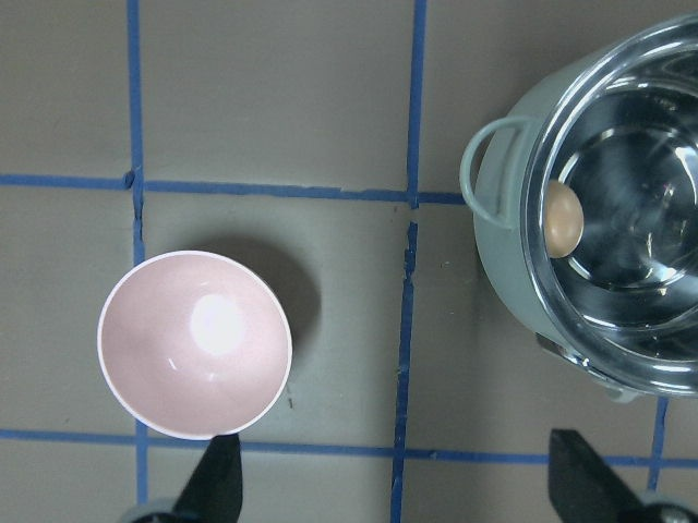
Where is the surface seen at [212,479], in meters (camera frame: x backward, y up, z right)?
(-0.120, -0.052, -0.033)

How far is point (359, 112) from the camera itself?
43.3 cm

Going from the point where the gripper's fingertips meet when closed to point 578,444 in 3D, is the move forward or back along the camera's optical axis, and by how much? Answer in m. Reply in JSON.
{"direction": "back", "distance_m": 0.026}

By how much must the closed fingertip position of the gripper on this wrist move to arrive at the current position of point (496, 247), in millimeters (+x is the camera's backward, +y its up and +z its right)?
(-200, 69, 91)

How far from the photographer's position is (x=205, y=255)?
14.79 inches

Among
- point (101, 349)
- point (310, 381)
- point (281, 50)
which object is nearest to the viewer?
point (101, 349)

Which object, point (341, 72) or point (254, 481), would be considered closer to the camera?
point (341, 72)

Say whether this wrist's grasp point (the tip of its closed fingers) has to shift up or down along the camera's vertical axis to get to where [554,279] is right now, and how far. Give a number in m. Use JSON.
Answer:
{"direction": "up", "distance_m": 0.047}

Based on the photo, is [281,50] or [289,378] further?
[289,378]

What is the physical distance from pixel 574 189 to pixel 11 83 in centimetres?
47.8

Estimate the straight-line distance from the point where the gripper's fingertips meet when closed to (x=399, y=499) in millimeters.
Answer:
359

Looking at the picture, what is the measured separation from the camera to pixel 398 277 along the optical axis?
17.73 inches

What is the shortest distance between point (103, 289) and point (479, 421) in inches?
14.28

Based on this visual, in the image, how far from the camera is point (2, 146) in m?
0.438

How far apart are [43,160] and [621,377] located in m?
0.487

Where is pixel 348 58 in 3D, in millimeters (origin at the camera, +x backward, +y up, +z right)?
(-427, 173, -3)

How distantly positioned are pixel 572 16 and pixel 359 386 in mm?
367

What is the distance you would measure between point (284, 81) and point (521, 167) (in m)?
0.222

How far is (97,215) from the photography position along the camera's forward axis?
1.464 feet

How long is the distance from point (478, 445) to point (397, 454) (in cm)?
7.5

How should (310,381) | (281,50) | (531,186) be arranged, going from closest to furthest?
(531,186)
(281,50)
(310,381)

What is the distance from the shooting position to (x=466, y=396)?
0.464 meters

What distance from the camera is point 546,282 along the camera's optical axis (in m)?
0.319

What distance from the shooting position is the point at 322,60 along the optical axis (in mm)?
428

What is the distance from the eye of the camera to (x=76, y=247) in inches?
17.72

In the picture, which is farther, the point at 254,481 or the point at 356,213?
the point at 254,481

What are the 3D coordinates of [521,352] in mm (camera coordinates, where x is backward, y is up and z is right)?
(-458, -81, 154)
